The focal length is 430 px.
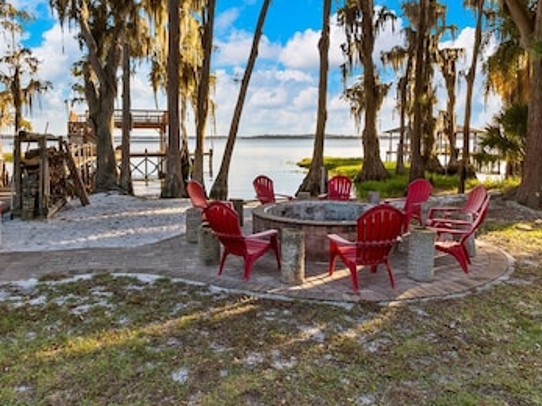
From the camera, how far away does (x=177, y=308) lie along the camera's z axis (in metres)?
4.01

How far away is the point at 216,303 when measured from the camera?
414cm

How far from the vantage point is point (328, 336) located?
3.50 meters

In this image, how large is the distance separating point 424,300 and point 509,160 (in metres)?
10.2

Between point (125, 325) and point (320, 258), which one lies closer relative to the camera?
point (125, 325)

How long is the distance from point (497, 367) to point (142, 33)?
1534 cm

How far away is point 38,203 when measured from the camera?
888 cm

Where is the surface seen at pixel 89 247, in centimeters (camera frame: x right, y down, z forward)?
(-276, 67, 648)

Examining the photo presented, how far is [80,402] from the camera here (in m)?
2.55

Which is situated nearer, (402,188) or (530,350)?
(530,350)

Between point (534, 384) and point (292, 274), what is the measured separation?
232 cm

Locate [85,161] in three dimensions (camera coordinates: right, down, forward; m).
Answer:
(-6.76, -1.51, 15.30)

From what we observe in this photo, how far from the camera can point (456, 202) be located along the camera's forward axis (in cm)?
1066

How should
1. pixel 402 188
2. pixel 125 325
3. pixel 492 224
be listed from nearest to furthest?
pixel 125 325 < pixel 492 224 < pixel 402 188

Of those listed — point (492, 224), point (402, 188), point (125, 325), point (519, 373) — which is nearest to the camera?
point (519, 373)

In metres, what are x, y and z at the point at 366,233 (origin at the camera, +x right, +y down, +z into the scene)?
(0.96, 0.30, 4.47)

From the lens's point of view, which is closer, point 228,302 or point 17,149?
point 228,302

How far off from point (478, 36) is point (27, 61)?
21861 millimetres

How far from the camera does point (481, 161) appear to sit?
43.2ft

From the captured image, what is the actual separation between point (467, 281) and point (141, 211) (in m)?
7.35

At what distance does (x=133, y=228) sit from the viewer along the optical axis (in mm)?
8005

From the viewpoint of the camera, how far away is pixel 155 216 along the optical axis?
937cm

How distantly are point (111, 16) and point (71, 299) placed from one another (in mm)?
12195
